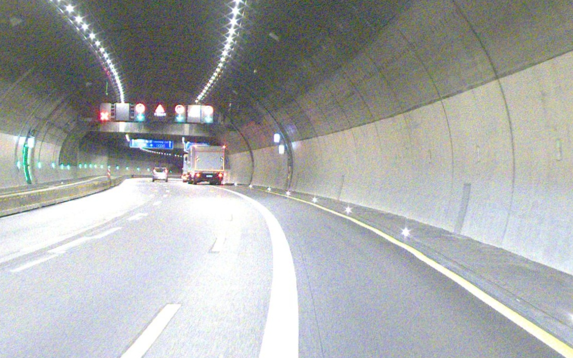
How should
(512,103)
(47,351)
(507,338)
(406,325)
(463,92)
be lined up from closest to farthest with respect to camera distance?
1. (47,351)
2. (507,338)
3. (406,325)
4. (512,103)
5. (463,92)

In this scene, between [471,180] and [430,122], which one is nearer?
[471,180]

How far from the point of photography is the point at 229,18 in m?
77.0

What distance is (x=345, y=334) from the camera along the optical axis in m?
16.2

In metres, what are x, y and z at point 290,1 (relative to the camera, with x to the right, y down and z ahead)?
(0.11, -5.81, 59.31)

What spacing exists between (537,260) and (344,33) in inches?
1133

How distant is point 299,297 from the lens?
20579 mm

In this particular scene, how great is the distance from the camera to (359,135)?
76.9 meters

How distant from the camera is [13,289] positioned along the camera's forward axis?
21066 mm

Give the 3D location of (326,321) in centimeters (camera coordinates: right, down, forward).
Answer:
(38, 137, 1734)

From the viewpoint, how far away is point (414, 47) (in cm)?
4403

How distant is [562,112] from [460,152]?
15720mm

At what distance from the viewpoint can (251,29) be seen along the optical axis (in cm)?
7667

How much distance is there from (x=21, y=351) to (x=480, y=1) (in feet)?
56.9

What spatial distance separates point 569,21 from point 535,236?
253 inches

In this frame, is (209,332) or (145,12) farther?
(145,12)

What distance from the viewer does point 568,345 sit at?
1546cm

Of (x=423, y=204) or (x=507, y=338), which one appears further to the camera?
(x=423, y=204)

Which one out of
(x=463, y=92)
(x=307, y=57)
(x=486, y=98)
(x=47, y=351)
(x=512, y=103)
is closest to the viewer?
(x=47, y=351)

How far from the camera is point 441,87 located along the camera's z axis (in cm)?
4323

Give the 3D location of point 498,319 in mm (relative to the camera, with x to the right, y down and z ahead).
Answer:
(2129, 1398, 17966)

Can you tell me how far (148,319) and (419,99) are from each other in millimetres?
32399

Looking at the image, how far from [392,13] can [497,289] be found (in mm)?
21472
